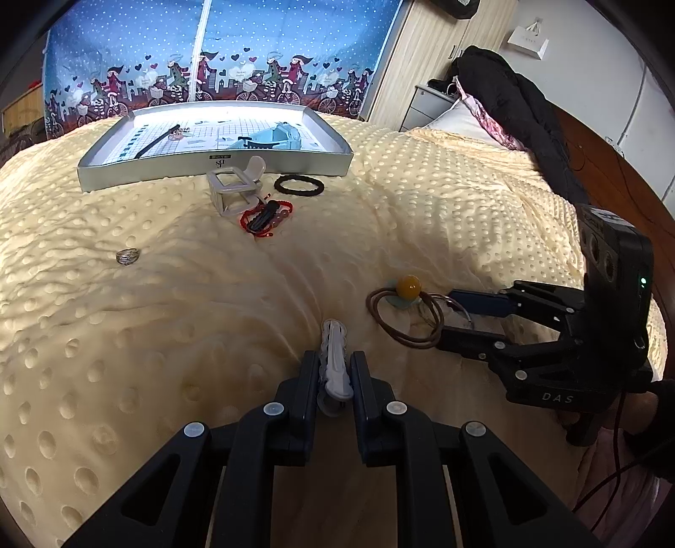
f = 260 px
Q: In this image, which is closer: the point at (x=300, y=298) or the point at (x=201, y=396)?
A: The point at (x=201, y=396).
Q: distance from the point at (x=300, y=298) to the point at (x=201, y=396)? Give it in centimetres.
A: 7.5 centimeters.
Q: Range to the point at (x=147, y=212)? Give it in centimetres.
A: 18.6 centimeters.
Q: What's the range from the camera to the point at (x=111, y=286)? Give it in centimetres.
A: 11.3 centimeters.
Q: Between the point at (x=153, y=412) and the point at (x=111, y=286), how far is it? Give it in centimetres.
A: 8.9 centimeters.
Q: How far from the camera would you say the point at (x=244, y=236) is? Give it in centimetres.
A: 18.9 centimeters.
